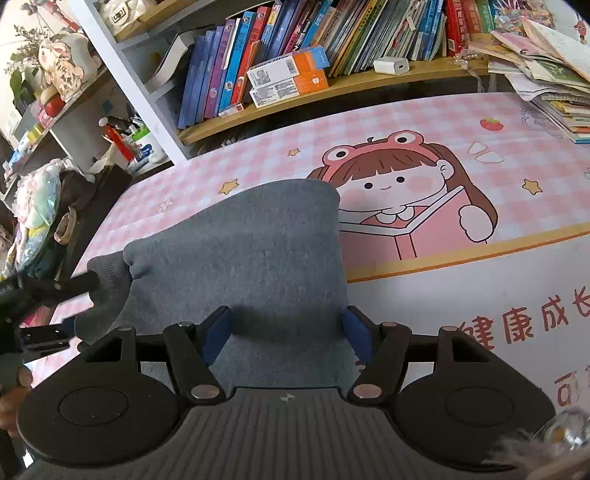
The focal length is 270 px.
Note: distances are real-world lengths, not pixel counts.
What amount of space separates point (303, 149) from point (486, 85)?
14.96 inches

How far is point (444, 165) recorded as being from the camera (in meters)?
0.267

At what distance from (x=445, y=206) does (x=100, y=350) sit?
27.8cm

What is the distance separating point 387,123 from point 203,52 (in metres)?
0.396

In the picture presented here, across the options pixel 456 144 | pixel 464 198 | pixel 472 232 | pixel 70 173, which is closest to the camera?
pixel 472 232

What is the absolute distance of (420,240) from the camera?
221 millimetres

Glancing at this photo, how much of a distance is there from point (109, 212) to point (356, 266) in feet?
2.017

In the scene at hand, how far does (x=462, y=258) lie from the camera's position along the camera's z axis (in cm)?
19.4

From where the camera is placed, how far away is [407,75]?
14.89 inches

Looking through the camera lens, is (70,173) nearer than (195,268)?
No

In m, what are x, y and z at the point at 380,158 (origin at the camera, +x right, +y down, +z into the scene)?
(0.116, -0.109, 0.315)

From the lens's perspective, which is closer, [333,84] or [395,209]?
[395,209]

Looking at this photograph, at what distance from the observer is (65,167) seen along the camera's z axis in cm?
53.9

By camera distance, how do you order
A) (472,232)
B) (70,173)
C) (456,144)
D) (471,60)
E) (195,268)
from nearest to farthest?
(195,268), (472,232), (456,144), (471,60), (70,173)

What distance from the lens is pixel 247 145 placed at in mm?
477

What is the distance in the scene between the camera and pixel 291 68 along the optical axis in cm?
41.4

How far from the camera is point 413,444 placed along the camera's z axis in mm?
38

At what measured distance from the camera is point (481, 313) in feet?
0.525

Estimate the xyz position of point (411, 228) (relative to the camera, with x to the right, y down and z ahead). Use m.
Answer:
(0.114, -0.017, 0.233)

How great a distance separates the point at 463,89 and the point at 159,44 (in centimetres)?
72.4

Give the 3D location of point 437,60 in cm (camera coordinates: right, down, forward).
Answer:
(29.5, -36.3, 38.7)

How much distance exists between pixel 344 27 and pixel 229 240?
0.475 metres

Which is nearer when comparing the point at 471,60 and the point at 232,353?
the point at 232,353
